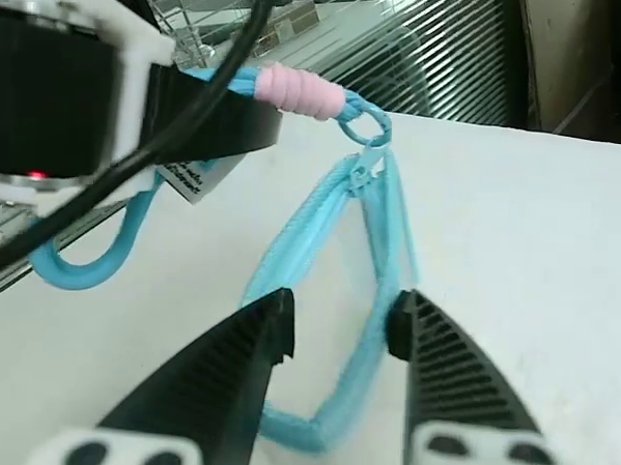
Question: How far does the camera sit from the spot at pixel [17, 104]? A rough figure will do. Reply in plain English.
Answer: Somewhere near 10 cm.

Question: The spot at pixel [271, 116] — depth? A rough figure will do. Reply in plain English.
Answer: Estimated at 17 cm.

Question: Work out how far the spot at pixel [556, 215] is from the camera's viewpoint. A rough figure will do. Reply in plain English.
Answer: 41 cm from the camera.

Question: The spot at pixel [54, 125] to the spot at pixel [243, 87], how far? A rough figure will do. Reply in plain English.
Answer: They're about 7 cm apart.

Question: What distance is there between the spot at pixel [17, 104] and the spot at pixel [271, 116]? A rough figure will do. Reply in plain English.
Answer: Best guess: 9 cm.

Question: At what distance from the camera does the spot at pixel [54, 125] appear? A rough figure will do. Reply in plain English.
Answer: I'd say 10 cm.

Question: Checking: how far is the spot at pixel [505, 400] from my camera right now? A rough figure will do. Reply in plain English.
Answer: Maybe 9 cm.

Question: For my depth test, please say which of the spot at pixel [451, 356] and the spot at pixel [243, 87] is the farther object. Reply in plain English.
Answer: The spot at pixel [243, 87] is the farther one.

